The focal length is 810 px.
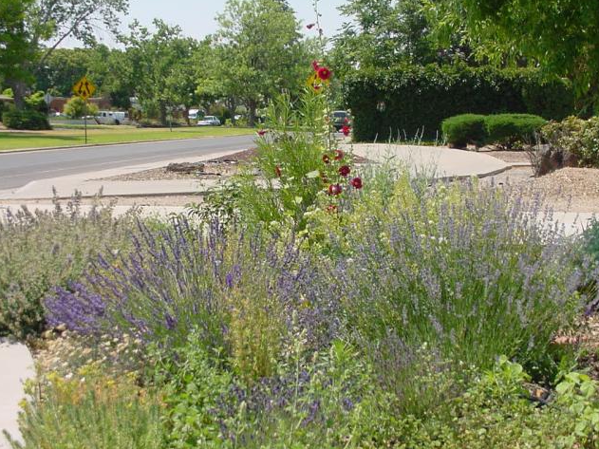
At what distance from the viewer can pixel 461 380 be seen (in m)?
3.73

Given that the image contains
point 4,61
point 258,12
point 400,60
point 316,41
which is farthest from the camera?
point 258,12

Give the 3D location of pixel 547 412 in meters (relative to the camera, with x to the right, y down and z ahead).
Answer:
(1.09, 0.83, 3.57)

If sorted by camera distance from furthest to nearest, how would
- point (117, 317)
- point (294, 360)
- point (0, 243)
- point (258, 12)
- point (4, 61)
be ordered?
1. point (258, 12)
2. point (4, 61)
3. point (0, 243)
4. point (117, 317)
5. point (294, 360)

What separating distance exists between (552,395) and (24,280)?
3685 millimetres

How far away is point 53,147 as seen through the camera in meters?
36.8

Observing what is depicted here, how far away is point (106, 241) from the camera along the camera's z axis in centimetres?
638

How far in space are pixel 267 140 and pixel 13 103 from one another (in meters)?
71.5

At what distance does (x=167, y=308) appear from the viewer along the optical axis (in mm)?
4489

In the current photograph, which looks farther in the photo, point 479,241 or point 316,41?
point 316,41

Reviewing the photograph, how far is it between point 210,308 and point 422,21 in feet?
144

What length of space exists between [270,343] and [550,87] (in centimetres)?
3224

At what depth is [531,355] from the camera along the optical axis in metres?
4.31

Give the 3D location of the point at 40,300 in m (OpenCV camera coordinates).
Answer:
(-1.77, 0.52, 5.52)

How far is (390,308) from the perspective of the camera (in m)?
4.40

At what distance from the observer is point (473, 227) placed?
4.93m

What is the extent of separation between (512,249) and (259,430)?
7.36 feet

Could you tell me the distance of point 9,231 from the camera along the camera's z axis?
6.79 metres

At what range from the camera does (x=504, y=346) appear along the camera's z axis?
13.8 feet

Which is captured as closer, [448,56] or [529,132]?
[529,132]

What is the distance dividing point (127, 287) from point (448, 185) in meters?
4.09

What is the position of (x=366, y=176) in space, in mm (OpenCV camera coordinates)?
(707, -508, 8492)
